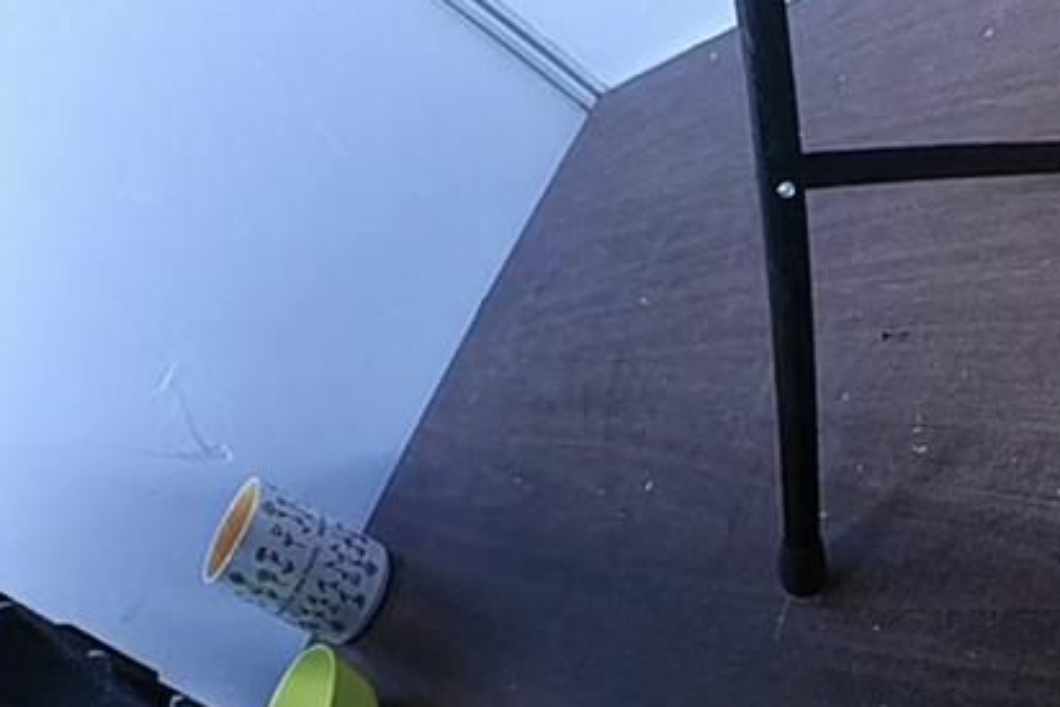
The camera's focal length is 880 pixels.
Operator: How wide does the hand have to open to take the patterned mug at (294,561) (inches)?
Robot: Roughly 3.2 inches.
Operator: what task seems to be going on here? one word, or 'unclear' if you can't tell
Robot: unclear
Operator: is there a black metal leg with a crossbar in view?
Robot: yes, there is
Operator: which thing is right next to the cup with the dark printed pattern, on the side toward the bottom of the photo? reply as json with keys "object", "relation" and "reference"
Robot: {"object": "lime green cup-like object", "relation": "next to", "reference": "patterned cup"}
